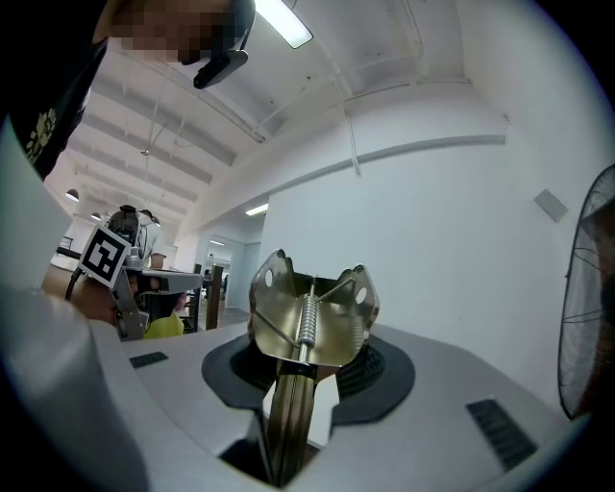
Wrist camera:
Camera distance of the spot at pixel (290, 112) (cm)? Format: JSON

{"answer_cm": 175.4}

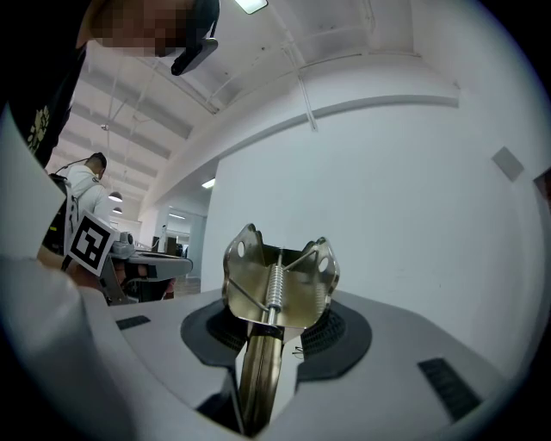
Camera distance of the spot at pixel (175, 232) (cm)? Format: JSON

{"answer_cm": 441.1}

